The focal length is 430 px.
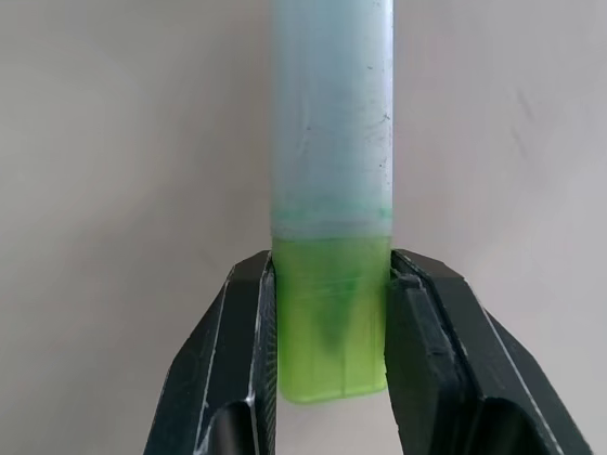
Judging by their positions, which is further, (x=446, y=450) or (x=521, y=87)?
(x=521, y=87)

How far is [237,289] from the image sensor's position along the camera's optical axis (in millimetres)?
74

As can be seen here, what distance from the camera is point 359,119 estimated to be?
0.270 ft

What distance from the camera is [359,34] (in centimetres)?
8.1

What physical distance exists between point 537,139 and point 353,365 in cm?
10.2

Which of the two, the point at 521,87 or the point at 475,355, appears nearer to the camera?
the point at 475,355

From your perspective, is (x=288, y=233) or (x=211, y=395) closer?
(x=211, y=395)

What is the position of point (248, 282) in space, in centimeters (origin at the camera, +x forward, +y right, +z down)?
(7.6, -1.0, 1.0)

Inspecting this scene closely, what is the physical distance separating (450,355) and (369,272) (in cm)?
2.6

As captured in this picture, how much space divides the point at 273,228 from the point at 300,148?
1.7 centimetres

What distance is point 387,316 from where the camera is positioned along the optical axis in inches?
3.36

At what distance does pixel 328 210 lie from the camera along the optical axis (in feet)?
0.271

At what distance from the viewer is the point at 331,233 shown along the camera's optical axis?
8.3 centimetres

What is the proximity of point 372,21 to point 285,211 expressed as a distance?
0.132 feet

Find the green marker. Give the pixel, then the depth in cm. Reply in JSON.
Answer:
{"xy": [330, 182], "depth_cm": 8.2}

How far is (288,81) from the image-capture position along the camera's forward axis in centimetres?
8.2

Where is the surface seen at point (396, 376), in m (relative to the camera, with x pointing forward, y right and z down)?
(0.079, 0.017, 0.027)

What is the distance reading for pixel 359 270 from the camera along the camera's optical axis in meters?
0.085
